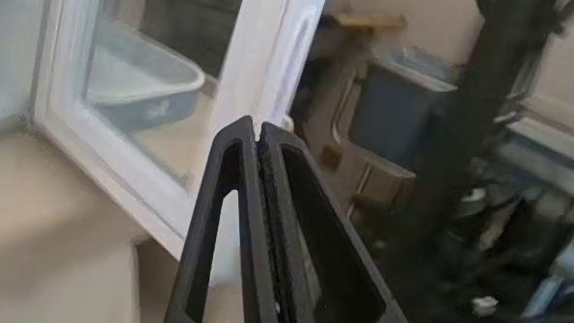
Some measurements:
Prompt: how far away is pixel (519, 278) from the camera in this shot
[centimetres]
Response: 62.5 cm

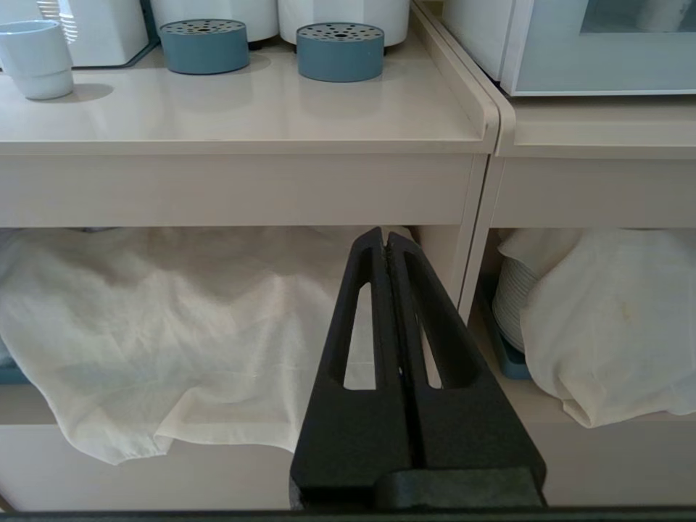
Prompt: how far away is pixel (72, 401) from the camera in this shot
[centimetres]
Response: 76.2 cm

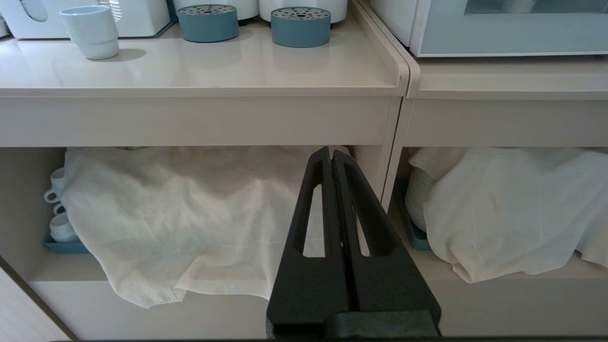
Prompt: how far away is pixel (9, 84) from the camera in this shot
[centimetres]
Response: 47.4 cm

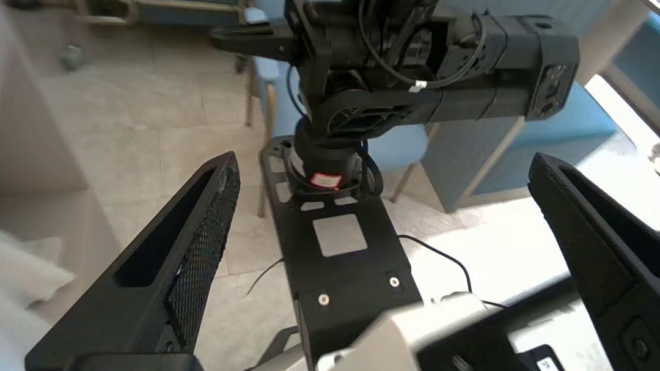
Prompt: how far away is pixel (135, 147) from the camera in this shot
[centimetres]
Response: 148.7 cm

